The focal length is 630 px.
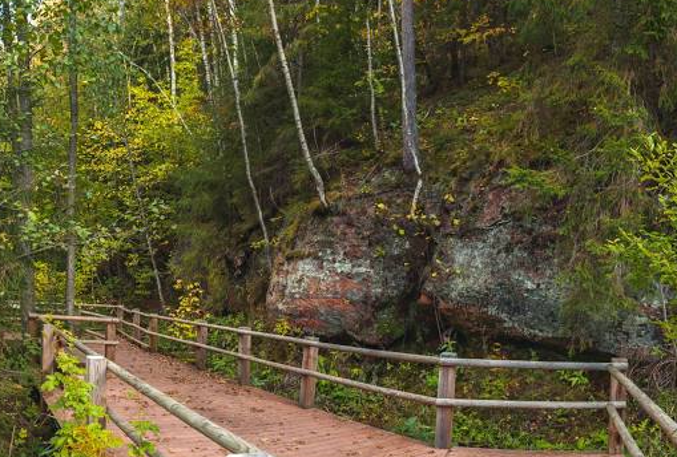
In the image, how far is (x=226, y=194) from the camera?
15.6 metres

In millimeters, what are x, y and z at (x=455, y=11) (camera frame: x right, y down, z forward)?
(2632, -4869, 14191)

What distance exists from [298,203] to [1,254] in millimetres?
6334

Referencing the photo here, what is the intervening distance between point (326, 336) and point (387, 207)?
262 centimetres

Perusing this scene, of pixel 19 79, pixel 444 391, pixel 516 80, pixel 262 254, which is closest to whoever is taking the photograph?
pixel 444 391

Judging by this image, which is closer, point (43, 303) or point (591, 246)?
point (591, 246)

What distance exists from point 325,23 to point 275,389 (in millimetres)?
7594

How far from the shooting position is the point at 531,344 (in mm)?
9902

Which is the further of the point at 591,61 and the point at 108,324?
the point at 108,324

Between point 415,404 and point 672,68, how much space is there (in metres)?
6.18

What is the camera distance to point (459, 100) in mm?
13424

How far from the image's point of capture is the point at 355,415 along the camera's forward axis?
1007cm

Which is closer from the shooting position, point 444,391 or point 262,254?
point 444,391

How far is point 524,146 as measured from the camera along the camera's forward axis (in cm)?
1039

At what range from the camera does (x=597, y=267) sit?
8.12 metres

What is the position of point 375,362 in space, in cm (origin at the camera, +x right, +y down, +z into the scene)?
(67, 238, 1116)

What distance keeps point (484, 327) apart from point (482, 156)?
120 inches

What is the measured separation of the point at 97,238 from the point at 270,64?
6865mm

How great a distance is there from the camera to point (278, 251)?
1300cm

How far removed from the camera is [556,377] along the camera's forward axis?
947 centimetres

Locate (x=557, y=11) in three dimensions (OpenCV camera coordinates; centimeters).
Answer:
(319, -315, 916)

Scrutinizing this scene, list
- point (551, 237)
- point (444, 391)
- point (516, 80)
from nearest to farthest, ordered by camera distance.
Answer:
1. point (444, 391)
2. point (551, 237)
3. point (516, 80)

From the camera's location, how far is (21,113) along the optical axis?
27.8 feet
